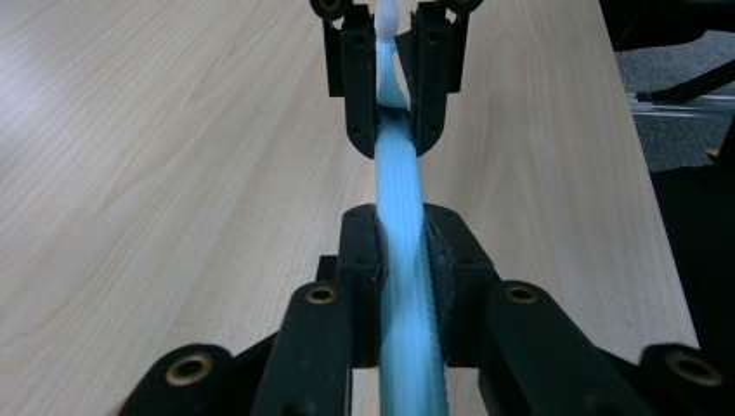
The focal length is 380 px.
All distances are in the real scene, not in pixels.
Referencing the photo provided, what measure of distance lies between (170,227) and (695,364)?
18.7 centimetres

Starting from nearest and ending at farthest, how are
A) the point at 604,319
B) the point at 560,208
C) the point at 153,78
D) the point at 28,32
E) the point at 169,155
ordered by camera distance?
the point at 604,319 → the point at 560,208 → the point at 169,155 → the point at 153,78 → the point at 28,32

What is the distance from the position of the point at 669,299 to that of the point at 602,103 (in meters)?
0.11

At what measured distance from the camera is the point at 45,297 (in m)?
0.16

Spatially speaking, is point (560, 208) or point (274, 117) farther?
point (274, 117)

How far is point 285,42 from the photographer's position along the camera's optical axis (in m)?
0.27

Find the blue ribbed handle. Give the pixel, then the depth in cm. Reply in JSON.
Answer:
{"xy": [399, 198], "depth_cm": 9.2}

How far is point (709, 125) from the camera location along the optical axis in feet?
2.95

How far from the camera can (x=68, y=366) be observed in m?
0.14

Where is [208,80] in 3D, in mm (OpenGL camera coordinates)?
(-104, 84, -248)

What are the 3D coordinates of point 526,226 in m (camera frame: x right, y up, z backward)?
(0.069, -0.008, -0.161)

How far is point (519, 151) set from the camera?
0.614 ft

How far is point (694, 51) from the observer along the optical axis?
1080 mm

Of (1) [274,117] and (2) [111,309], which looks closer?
(2) [111,309]

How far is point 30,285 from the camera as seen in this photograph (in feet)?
0.54

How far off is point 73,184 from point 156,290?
0.312 ft

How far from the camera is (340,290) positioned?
69mm

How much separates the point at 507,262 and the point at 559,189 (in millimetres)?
48
